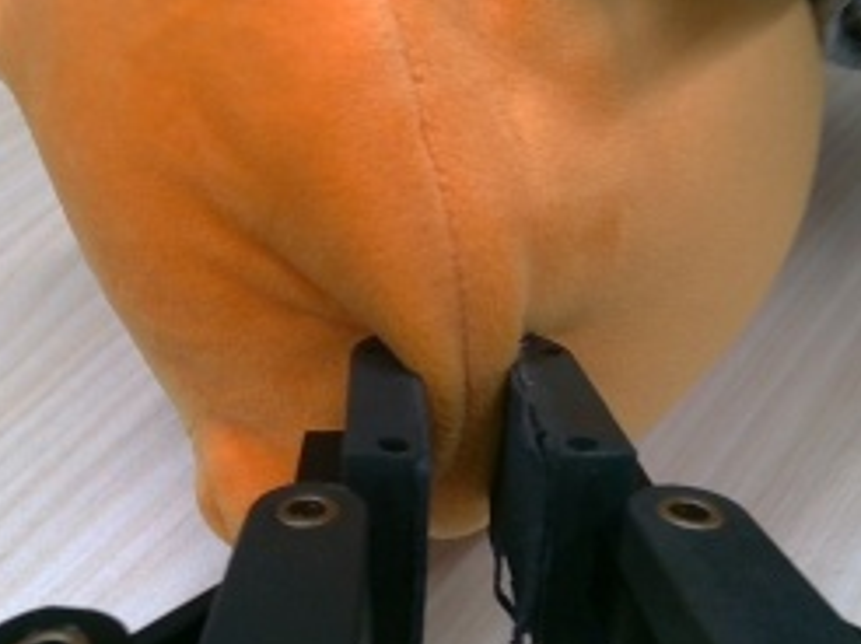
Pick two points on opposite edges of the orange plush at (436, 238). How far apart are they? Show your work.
True size ≈ 12.1 cm
Edges: (82, 238), (789, 238)
Size in the image = 789 − 82 = 707 px
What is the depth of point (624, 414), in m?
0.132
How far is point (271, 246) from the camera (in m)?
0.100
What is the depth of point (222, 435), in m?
0.120
